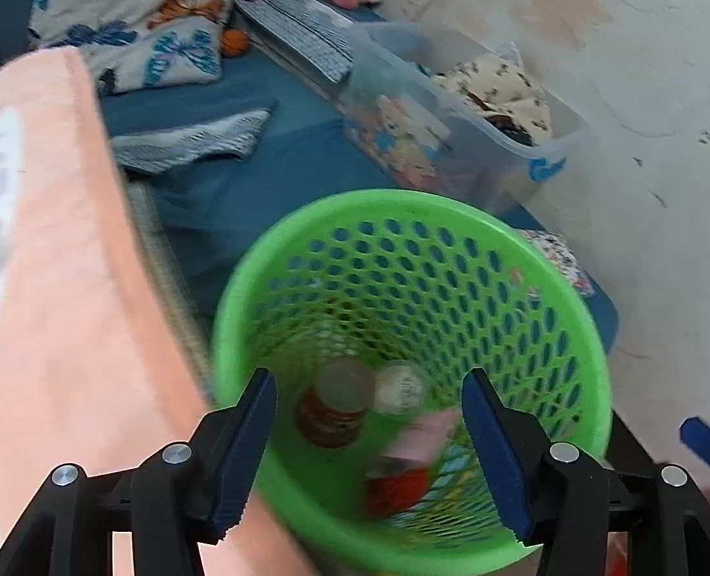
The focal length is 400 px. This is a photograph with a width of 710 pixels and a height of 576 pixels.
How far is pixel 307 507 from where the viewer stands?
0.550 ft

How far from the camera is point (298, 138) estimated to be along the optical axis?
79.4cm

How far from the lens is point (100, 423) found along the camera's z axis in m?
0.16

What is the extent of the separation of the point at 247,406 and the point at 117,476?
3.9cm

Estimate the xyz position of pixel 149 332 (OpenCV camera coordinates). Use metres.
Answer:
(-0.112, 0.025, 0.197)

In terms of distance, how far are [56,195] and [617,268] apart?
0.95 metres

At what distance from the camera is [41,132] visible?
0.26 m

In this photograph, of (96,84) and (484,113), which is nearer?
(484,113)

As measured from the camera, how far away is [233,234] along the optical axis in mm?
619

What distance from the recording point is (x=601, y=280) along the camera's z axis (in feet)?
2.57

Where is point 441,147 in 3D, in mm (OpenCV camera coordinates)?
(147, -238, 639)

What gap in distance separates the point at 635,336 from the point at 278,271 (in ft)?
2.83

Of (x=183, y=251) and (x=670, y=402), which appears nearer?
(x=183, y=251)

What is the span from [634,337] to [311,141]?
85.4cm

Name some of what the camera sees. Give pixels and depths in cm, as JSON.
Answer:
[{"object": "pink crinkled snack wrapper", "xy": [424, 436], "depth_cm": 33.1}, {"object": "peach-coloured bed blanket", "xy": [62, 354], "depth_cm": 17.5}, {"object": "brown-labelled round jar", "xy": [332, 406], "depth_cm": 33.1}, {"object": "small white round lid", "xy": [398, 389], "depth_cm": 43.4}, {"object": "green perforated plastic basket", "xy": [576, 327], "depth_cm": 27.9}]

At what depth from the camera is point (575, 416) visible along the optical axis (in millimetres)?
251

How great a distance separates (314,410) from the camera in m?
0.35

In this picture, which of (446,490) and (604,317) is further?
(604,317)
